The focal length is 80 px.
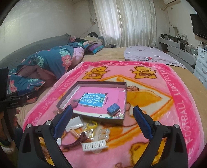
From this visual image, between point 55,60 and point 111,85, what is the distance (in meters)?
0.504

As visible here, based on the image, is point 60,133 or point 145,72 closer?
point 60,133

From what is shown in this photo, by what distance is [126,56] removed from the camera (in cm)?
89.8

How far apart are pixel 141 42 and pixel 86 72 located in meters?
2.521

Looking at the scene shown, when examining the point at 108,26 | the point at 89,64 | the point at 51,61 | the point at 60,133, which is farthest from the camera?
the point at 108,26

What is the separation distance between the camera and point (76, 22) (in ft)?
7.163

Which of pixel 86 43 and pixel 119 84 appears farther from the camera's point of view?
pixel 86 43

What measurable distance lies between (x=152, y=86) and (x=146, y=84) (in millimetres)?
42

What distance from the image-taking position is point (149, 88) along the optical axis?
1.261ft

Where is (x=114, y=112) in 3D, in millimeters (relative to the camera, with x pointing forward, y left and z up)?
(284, -45, -104)

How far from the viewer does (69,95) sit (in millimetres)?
420

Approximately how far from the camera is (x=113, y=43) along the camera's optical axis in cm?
249.0

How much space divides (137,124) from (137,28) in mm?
2812

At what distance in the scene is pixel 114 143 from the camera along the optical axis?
7.72 inches

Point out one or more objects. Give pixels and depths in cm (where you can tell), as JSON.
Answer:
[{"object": "fuzzy pink hair clip", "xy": [75, 102], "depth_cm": 34.9}, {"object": "coiled hair tie", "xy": [75, 134]}, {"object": "maroon clip", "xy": [79, 141], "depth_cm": 17.8}, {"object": "small blue box", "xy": [113, 108], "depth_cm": 28.9}, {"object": "shallow pink tray", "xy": [67, 96], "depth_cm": 40.4}, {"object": "yellow ring", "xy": [92, 124]}]

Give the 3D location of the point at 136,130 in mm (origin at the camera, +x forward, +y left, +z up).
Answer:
(221, -115, -154)

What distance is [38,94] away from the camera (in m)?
0.520

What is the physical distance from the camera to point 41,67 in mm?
482
